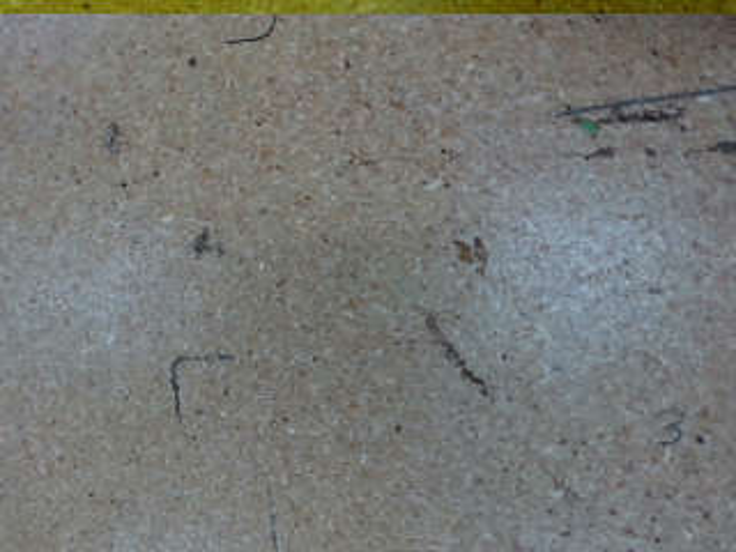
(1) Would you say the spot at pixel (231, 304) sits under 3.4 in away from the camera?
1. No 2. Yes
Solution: 1
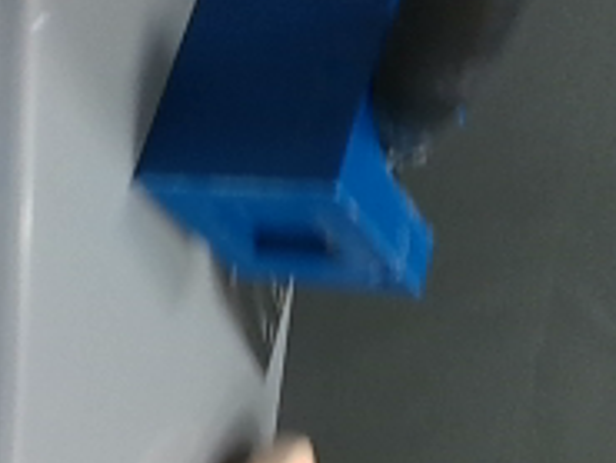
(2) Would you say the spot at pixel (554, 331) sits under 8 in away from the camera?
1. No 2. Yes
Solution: 1
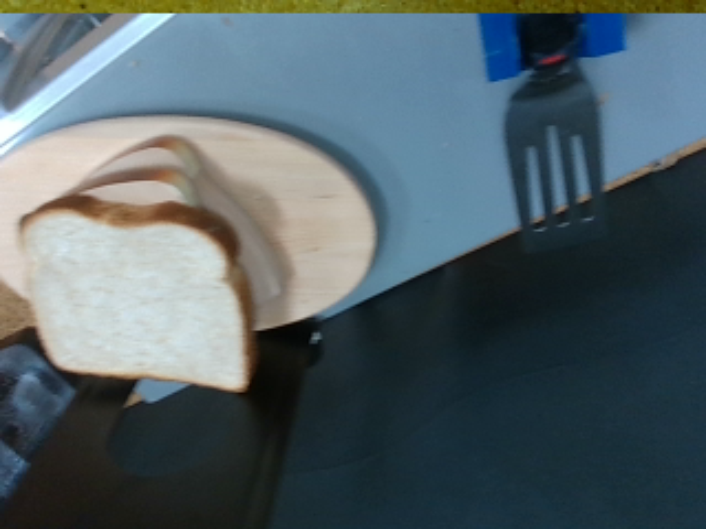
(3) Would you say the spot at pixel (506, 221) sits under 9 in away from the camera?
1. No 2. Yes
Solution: 1
